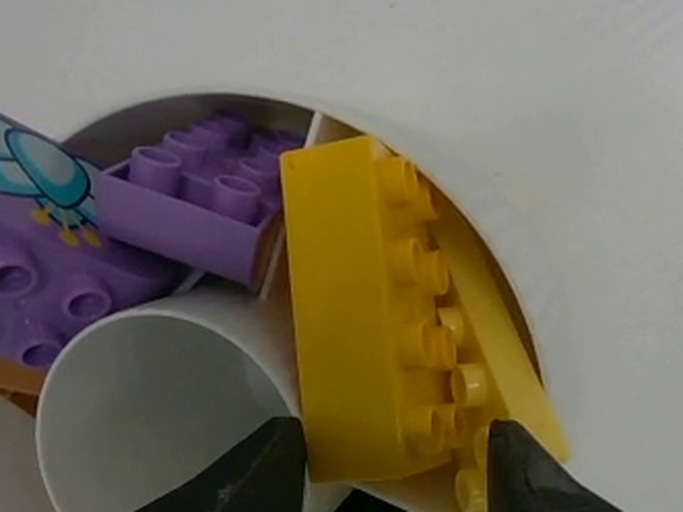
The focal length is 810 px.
Find the real distance, not the image one, between the point at (3, 38) and the point at (566, 298).
21.6 centimetres
camera to the point at (250, 129) distance pls
18.4 centimetres
The point at (3, 38): less than 50 centimetres from camera?
yes
Let me know the depth of the point at (450, 77).
25.2 centimetres
For the point at (471, 473) and the point at (587, 110), which is farther from the camera?
the point at (587, 110)
depth from camera for the point at (413, 482)
15.9 centimetres
